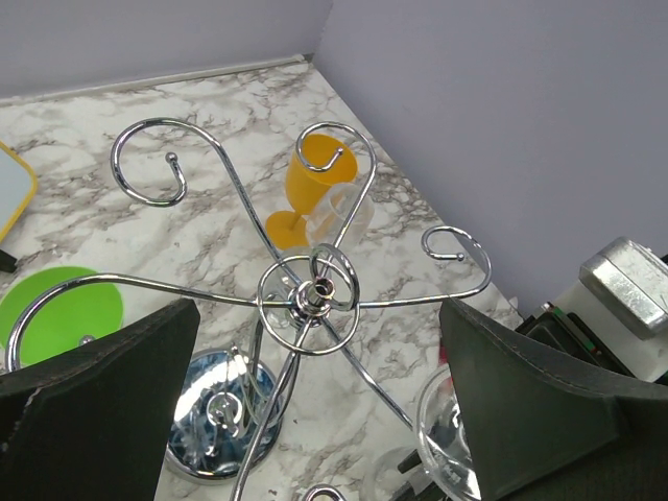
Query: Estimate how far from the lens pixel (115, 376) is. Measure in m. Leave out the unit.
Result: 0.094
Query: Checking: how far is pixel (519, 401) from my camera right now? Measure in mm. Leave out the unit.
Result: 87
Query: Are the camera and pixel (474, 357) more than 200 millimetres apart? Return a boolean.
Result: False
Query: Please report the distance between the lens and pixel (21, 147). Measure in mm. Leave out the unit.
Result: 531
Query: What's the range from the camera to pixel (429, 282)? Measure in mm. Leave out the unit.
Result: 698
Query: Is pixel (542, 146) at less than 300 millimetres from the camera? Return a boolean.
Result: False
